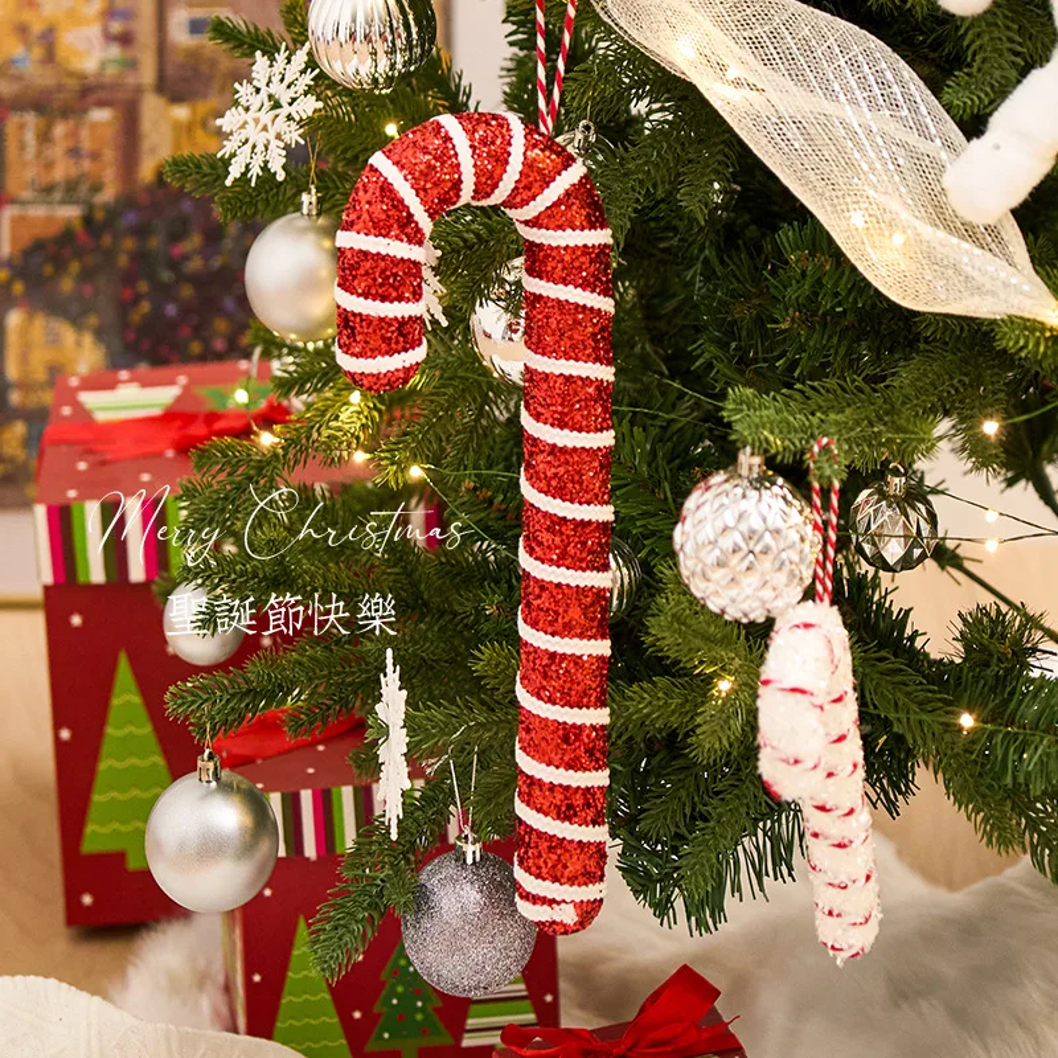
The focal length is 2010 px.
the gift box @ (x=118, y=615) depth value: 46 in.
the white snowflake ornament @ (x=393, y=746) z-depth: 33 in.
spatial distance the white snowflake ornament @ (x=393, y=746) to the gift box @ (x=118, y=615): 15 in.
measured depth of the spot at (x=336, y=417): 35 in.
viewer distance to the spot at (x=138, y=573): 46 in.
depth reading for the spot at (x=335, y=683): 36 in.
